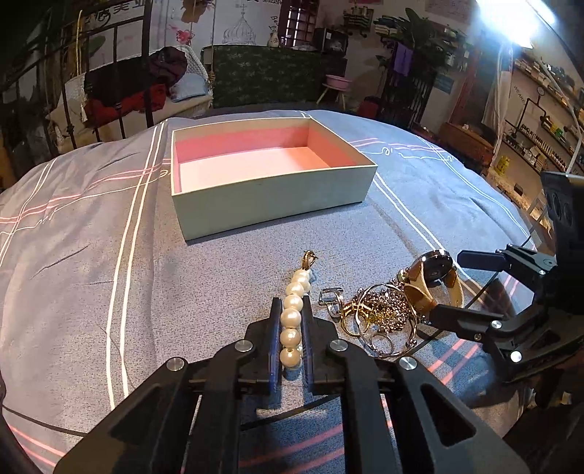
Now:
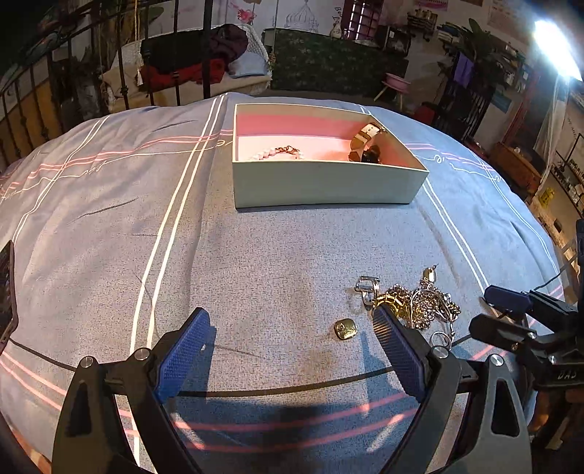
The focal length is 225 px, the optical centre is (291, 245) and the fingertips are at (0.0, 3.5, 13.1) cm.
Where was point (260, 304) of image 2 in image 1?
[224, 338]
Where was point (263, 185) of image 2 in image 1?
[206, 212]
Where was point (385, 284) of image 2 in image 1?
[349, 292]
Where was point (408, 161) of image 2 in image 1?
[355, 159]
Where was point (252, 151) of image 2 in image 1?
[194, 177]
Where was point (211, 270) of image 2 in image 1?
[169, 310]
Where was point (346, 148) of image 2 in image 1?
[290, 157]
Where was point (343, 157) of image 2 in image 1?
[289, 167]
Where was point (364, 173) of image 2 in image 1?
[310, 180]
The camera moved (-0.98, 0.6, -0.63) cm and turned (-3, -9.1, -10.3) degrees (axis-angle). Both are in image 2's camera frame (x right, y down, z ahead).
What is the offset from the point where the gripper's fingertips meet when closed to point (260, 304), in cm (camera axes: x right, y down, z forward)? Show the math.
Same point in image 1: (224, 338)
Lens distortion: too large to triangulate
Estimated depth: about 14.4 cm
Right of the camera: about -2.1 cm
Down from the camera: about 3.9 cm
From the fingertips = (right, down, depth) - fingertips = (-2.1, 3.9, 14.4) - (0.0, 3.5, 13.1) = (-2.1, 0.4, 1.3) cm
Between the fingers? maybe
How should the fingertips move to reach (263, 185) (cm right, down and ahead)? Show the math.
Same point in image 1: (206, 212)
Lens distortion: too large to triangulate
Estimated depth: about 18.1 cm
Right of the camera: about -2.4 cm
Down from the camera: about -5.1 cm
From the fingertips = (right, down, depth) - fingertips = (-2.4, -5.1, 18.1) - (0.0, 3.5, 13.1) = (-2.4, -8.6, 5.0) cm
Between the fingers? no
